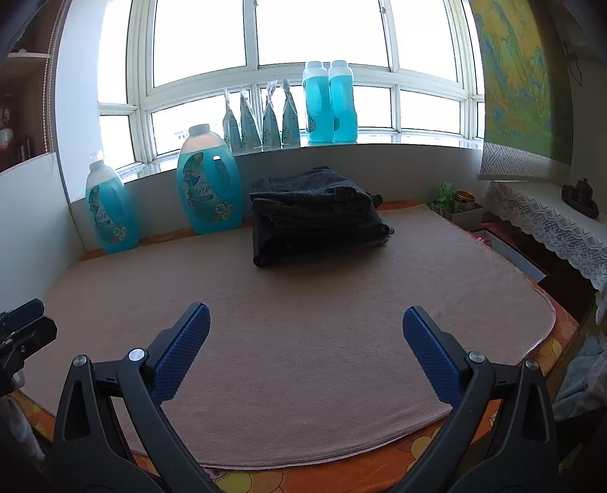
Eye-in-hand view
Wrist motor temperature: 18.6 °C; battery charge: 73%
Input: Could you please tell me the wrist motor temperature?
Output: It is 18.6 °C.
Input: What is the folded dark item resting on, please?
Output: A pinkish-beige cloth.
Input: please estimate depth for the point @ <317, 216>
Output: Its depth is about 37.9 centimeters.
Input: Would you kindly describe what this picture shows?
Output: A pair of gripper fingers with blue pads reaches toward a folded dark fabric item on a pinkish cloth, with containers of blue liquid near a bright, wide window.
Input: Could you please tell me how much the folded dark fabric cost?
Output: I'm sorry, but the photo doesn't show what the folded dark fabric cost.
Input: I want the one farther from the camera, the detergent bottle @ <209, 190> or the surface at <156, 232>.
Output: Farther: the surface at <156, 232>
